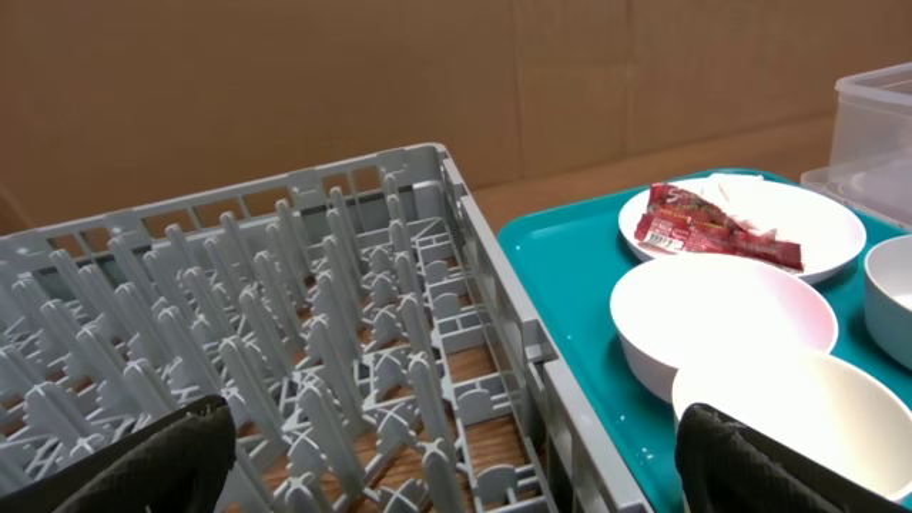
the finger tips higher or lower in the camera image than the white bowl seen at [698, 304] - Lower
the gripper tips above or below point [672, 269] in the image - Below
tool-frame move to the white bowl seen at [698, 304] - Right 16.5 cm, down 9.5 cm, forward 20.0 cm
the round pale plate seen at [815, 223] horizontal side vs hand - Right
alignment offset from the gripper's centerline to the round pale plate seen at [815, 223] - Right 31.5 cm, down 7.7 cm
